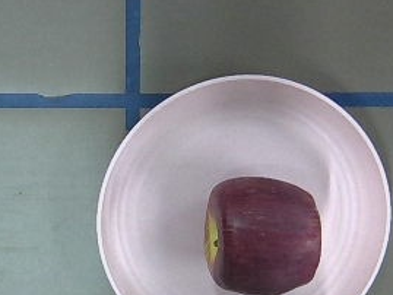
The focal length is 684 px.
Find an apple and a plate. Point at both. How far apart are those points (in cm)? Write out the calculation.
Apple: at (262, 234), depth ≈ 40.3 cm
Plate: at (162, 275), depth ≈ 48.8 cm
Offset across the image ≈ 6.4 cm
Depth offset = 48.8 − 40.3 = 8.5 cm
Distance = √(offset across the image² + depth offset²) = √(6.4² + 8.5²) = 10.6 cm
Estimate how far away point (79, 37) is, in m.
0.45
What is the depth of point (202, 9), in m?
0.45
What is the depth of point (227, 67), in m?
0.46
